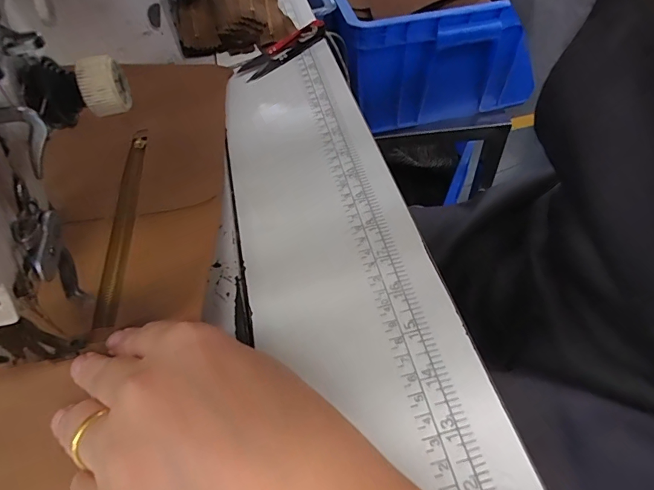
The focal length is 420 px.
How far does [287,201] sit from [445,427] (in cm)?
17.1

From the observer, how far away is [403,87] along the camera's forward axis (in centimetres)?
66.3

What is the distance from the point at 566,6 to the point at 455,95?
0.478 metres

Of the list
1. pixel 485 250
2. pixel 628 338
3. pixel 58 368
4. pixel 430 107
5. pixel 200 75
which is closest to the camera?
pixel 58 368

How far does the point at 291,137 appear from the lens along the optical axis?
33.2 cm

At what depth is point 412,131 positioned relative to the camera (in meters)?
0.755

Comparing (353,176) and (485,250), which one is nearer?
(353,176)

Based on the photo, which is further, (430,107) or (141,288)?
(430,107)

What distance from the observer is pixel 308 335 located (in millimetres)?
225

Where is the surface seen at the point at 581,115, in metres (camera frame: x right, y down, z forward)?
(0.155, -0.079, 0.251)

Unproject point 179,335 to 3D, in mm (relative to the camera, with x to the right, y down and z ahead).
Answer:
(-54, 34, 156)

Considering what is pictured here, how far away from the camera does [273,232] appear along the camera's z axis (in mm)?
271

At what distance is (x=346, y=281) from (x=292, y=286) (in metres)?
0.032

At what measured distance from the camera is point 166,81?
0.368m

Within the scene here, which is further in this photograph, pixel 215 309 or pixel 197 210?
pixel 197 210

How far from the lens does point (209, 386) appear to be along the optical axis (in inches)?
5.75

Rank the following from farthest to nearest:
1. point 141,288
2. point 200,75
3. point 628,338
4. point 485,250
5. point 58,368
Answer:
1. point 485,250
2. point 200,75
3. point 628,338
4. point 141,288
5. point 58,368

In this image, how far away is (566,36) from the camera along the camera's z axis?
259 mm

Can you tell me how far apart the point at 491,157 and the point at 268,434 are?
0.768 m

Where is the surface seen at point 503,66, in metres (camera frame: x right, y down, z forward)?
(0.290, -0.293, 0.676)

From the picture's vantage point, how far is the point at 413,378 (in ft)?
0.679

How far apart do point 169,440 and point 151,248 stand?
154 millimetres

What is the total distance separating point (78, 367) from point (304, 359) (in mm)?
111
